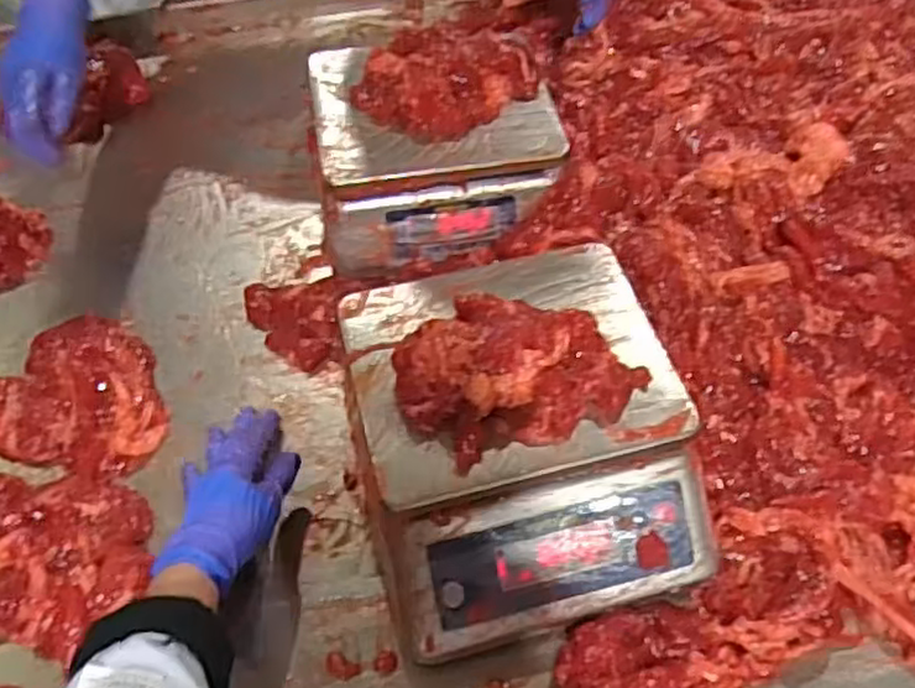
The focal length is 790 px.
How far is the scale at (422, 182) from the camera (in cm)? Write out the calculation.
Endpoints: (316, 149), (570, 149)
Physical span ~ 24.7 cm
Span in the image = 570 - 316 = 254 px
Depth = focal length * physical span / span in the image = 790 * 24.7 / 254 = 76.8 cm
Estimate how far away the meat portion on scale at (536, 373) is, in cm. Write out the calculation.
Endpoints: (398, 409), (605, 339)
Physical span ~ 15.1 cm
Span in the image = sqrt((605 - 398)**2 + (409 - 339)**2) = 219 px
Depth = focal length * physical span / span in the image = 790 * 15.1 / 219 = 54.5 cm
